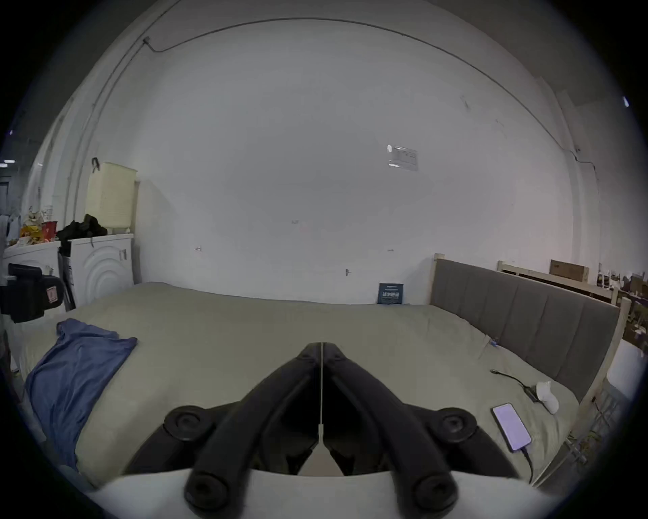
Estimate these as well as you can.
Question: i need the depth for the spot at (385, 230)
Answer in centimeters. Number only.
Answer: 116.1

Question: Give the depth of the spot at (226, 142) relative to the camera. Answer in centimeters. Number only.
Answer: 102.9

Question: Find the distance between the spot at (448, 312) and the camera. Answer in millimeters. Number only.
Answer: 913

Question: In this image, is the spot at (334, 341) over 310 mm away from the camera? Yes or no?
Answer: Yes

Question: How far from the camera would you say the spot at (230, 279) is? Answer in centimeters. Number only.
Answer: 113.2

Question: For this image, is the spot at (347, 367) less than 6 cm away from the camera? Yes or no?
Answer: No

